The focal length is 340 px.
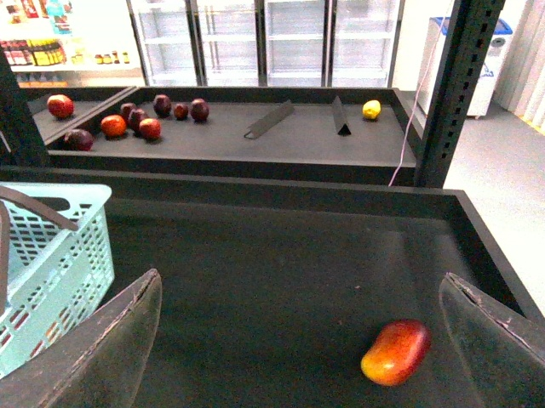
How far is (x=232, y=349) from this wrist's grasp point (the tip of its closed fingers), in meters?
0.467

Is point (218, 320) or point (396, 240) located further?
point (396, 240)

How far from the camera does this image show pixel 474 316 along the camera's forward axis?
0.276 feet

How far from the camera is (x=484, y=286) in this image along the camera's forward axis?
589 mm

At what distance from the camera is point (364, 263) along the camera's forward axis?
2.204ft

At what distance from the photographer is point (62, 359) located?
6.5 cm

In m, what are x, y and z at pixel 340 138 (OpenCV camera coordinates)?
(0.234, -0.240, 1.172)

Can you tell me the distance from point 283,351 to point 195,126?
3.309 feet

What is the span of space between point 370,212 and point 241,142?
1.829 feet

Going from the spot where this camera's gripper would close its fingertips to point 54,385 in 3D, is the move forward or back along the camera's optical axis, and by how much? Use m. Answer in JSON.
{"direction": "back", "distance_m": 0.042}

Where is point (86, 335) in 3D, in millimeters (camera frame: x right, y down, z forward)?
(-40, 27, 71)

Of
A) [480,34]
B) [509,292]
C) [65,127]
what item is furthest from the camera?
[65,127]

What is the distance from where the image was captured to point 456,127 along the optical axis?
696 millimetres

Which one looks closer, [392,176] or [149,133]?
[392,176]

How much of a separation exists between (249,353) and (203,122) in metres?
1.026

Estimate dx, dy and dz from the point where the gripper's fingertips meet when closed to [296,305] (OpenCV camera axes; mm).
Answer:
(34, 146, 486)

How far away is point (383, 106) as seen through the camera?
1.438 meters

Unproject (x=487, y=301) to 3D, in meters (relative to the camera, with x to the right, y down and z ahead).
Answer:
(0.054, 0.023, 0.084)

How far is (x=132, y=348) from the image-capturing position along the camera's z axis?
8.1 cm

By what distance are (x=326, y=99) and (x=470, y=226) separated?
3.204 ft

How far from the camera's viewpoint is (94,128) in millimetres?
1266

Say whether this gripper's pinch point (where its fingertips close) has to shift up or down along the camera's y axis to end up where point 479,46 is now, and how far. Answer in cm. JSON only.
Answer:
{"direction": "up", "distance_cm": 31.3}

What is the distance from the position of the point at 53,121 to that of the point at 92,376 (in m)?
1.648

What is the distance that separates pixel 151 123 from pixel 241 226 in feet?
2.152

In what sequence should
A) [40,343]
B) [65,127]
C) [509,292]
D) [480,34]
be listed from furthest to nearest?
[65,127] → [480,34] → [509,292] → [40,343]

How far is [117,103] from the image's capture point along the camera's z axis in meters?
1.397

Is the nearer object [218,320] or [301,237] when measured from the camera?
[218,320]
